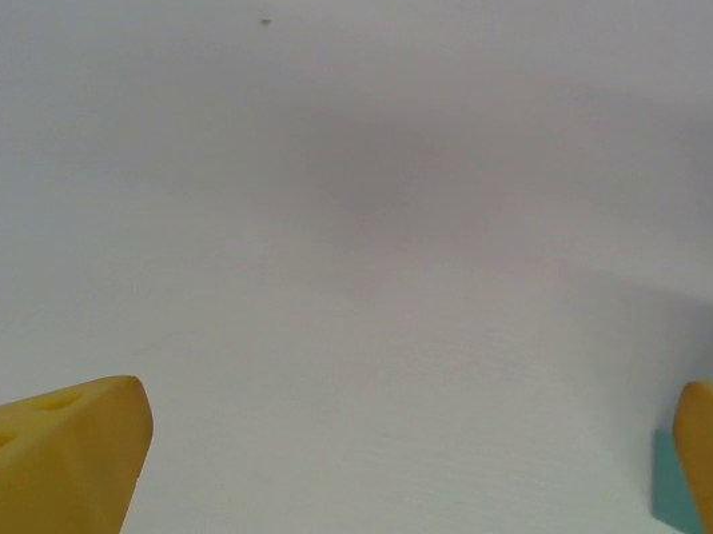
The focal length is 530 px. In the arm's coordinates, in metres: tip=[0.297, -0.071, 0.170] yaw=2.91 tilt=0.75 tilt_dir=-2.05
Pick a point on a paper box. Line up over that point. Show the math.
Paper box: at (666, 483)
Spot straight below the gripper: (347, 377)
Error right in the image ≈ 0.157 m
Error up in the image ≈ -0.052 m
Image right, in the arm's axes = (cos(yaw), sin(yaw)) = (cos(2.91), sin(2.91)) = (-0.973, 0.230)
Image up, in the arm's axes = (-sin(yaw), cos(yaw)) = (-0.230, -0.973)
Move = error right · image right + error up · image up = 0.157 · (-0.973, 0.230) + (-0.052) · (-0.230, -0.973) = (-0.141, 0.087) m
Target = tip + move = (0.297, -0.071) + (-0.141, 0.087) = (0.156, 0.016) m
Length of the move = √((-0.141)² + 0.087²) = 0.166 m
Lined up already (within 0.02 m)? 0.166 ≥ 0.02, so no
